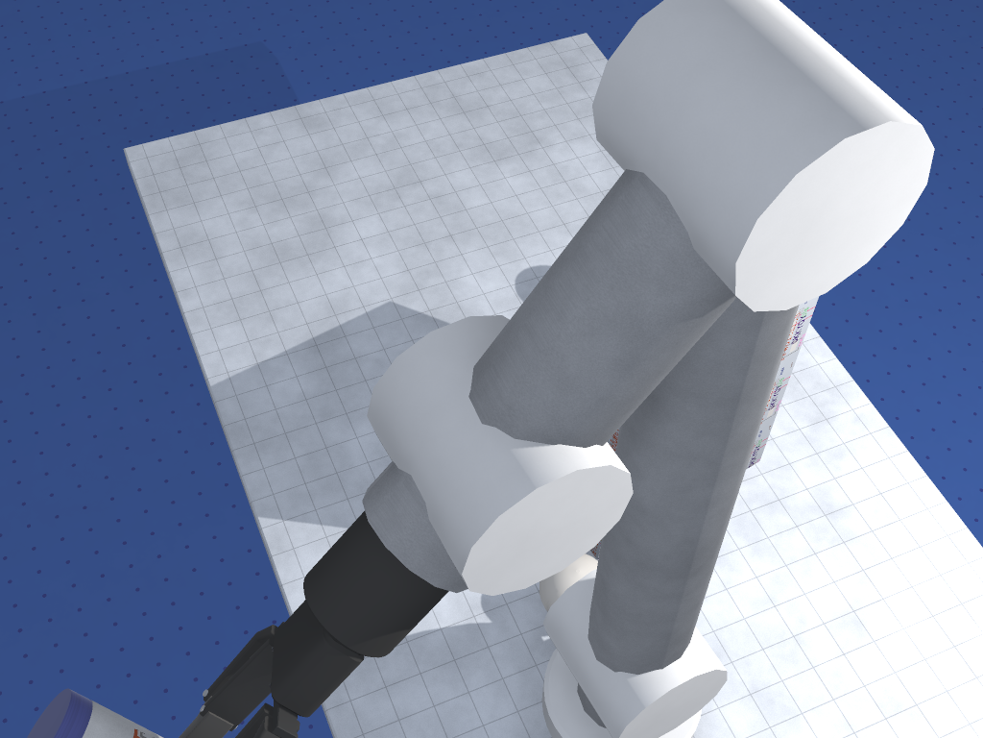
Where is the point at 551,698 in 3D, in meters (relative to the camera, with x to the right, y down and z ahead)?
(0.052, 0.287, 1.051)

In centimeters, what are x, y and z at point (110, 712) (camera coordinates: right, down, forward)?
(-23.3, 21.0, 73.6)

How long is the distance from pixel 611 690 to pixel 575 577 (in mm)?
159

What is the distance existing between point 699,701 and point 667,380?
0.44 metres

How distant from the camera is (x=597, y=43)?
2858mm

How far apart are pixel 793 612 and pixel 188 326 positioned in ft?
2.35

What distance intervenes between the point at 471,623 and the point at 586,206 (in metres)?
0.58

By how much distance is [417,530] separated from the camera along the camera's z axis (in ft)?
2.14

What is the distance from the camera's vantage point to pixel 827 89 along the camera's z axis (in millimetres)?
502

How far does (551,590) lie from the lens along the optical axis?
1095mm

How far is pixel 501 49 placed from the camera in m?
2.84

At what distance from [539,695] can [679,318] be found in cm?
60.9

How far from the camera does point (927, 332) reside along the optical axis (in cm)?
232.6

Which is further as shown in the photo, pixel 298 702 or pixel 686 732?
pixel 686 732

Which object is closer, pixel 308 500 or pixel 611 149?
pixel 611 149

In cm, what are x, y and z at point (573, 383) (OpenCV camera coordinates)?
(4.1, 0.7, 59.6)

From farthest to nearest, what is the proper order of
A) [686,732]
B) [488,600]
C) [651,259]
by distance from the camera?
[488,600] → [686,732] → [651,259]

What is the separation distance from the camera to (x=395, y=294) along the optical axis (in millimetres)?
1383

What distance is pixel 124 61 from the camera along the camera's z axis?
2.77 meters

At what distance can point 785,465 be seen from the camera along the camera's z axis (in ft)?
4.10

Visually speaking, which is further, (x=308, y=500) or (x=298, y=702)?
(x=308, y=500)

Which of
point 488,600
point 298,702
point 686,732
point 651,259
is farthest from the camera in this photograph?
point 488,600

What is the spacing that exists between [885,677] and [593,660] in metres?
0.32
